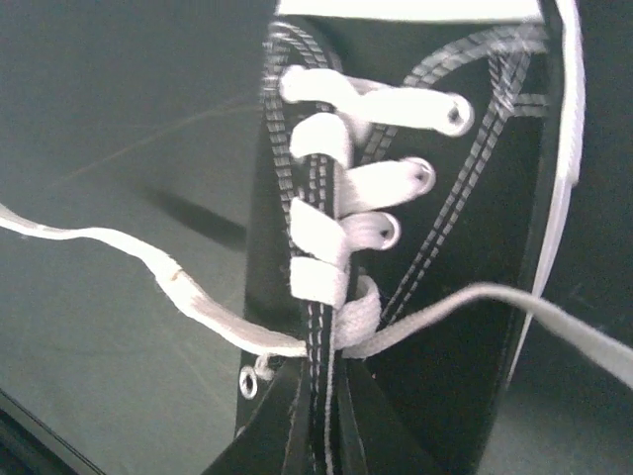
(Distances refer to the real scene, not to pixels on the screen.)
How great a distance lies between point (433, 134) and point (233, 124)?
8.7 cm

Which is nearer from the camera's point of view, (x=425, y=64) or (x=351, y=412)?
(x=351, y=412)

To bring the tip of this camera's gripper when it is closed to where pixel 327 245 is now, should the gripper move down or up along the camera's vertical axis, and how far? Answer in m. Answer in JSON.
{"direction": "up", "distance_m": 0.032}

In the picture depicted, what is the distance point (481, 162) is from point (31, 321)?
0.22 metres

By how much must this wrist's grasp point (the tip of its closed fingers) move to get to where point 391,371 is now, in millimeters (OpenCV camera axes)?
(21, 6, 19)

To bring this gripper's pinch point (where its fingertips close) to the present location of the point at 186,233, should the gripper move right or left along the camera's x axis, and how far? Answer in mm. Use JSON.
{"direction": "left", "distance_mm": 56}

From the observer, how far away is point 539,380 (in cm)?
11.5

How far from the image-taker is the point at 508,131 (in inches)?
3.80

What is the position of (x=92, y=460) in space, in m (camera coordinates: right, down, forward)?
(-0.104, 0.105, 0.181)

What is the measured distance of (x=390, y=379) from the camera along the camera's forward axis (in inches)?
4.53

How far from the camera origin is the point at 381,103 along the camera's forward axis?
0.09 meters

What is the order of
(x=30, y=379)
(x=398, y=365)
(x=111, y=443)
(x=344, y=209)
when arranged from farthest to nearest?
(x=30, y=379)
(x=111, y=443)
(x=398, y=365)
(x=344, y=209)

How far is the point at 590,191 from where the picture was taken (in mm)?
111

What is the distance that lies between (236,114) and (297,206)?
0.08 m

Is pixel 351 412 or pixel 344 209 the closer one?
pixel 351 412

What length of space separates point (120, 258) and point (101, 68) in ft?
0.30

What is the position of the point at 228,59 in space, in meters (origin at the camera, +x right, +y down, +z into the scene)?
(-0.034, -0.072, 0.155)

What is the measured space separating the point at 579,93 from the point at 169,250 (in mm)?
151

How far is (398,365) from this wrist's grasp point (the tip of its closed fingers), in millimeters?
30

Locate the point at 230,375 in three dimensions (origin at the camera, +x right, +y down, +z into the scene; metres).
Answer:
(-0.033, 0.055, 0.154)

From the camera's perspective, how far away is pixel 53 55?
0.19 metres

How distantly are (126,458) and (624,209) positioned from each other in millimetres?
214

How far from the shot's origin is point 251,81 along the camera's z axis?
0.497 feet

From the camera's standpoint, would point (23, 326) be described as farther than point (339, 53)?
Yes

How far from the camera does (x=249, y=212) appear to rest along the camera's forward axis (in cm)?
15.2

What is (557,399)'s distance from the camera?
0.375 ft

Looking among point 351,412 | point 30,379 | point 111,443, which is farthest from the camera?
point 30,379
